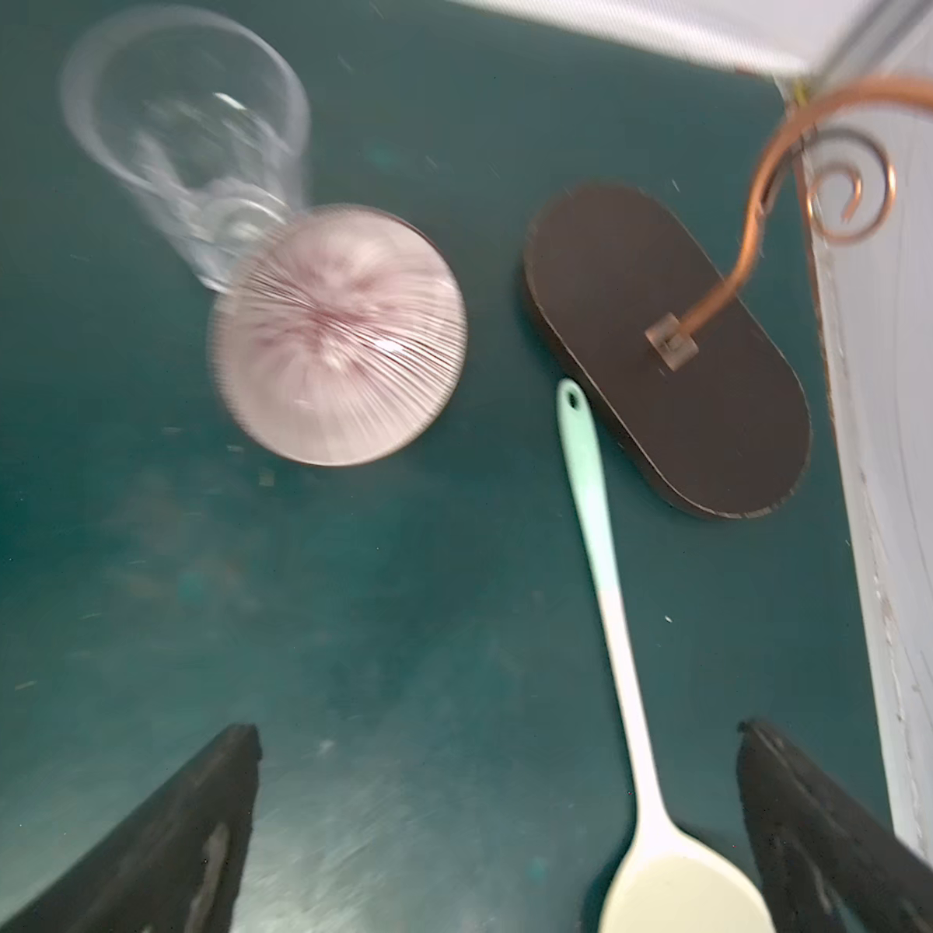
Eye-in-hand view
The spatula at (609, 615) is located 0.20 m from the end effector's fingertips.
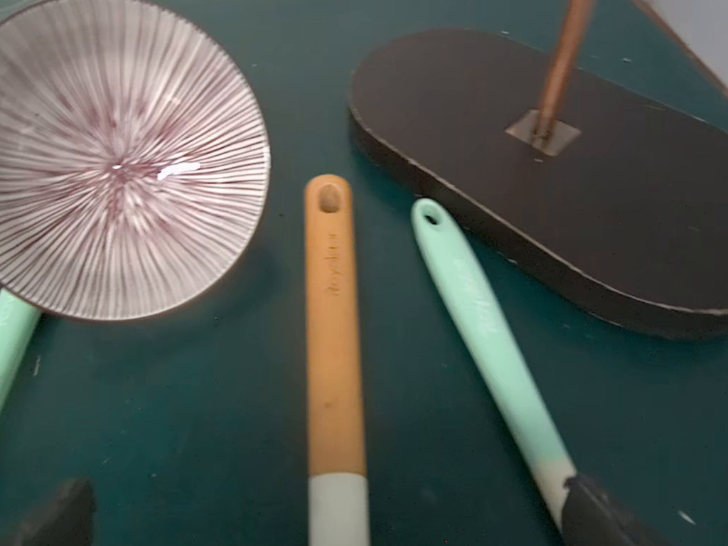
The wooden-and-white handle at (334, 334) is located 0.08 m from the end effector's fingertips.
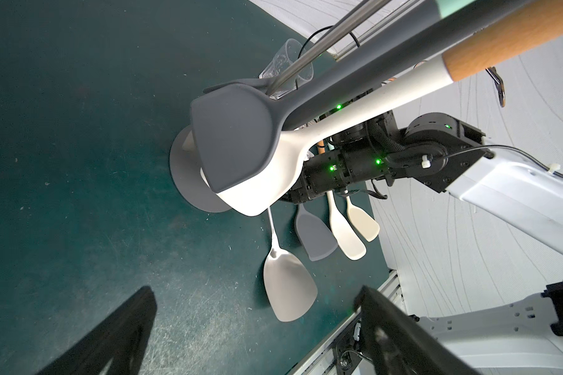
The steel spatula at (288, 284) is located 0.29 m from the end effector's fingertips.
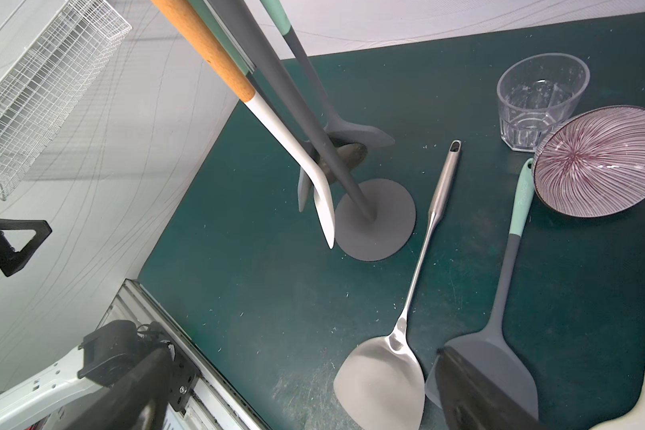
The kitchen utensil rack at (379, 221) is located 0.37 m from the end effector's fingertips.
